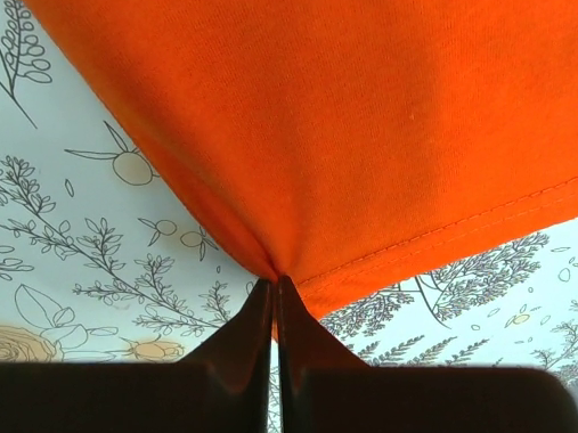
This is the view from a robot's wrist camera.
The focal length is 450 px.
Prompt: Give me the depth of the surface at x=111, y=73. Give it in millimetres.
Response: 92

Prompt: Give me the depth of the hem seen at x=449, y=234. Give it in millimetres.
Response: 147

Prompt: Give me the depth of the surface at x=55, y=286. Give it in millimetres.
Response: 140

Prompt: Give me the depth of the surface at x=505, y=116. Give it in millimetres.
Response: 119

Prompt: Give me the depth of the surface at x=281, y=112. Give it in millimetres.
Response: 106

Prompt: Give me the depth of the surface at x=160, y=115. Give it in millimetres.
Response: 100

